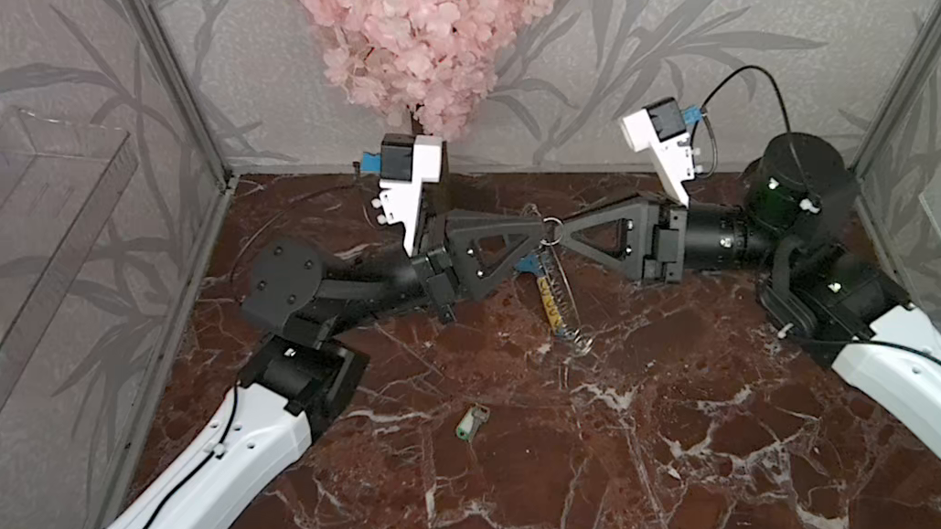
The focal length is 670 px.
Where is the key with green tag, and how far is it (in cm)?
(475, 417), 92.8 cm
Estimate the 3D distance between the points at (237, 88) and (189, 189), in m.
0.21
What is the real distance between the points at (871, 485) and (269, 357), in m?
0.78
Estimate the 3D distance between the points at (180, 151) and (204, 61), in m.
0.17
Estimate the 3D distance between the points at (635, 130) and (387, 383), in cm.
58.9
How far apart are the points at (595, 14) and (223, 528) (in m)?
0.85
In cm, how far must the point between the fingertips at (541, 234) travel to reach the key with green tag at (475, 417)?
45.8
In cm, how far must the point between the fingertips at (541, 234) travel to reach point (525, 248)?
1.8
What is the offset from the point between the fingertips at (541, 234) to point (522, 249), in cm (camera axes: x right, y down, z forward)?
-1.6, 1.3, -0.1
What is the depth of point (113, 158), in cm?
74.8
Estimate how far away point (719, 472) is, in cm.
88.3
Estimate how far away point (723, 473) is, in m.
0.88
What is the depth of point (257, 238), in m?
1.14
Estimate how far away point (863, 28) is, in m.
1.06
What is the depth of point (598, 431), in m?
0.92
